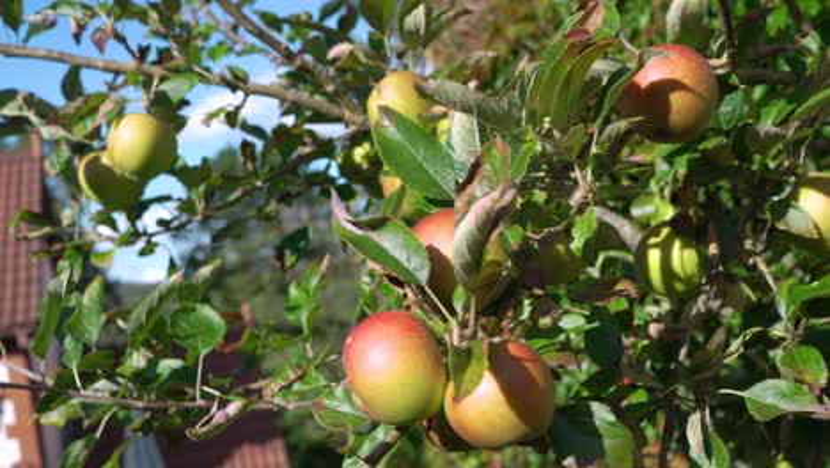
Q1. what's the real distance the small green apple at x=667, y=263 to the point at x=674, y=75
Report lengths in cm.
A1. Just about 18 centimeters.

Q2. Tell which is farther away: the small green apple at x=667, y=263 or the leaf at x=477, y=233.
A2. The small green apple is further away.

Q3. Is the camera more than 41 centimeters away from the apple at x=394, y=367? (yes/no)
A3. Yes.

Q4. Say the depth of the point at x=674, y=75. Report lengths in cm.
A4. It's roughly 96 centimeters from the lens.

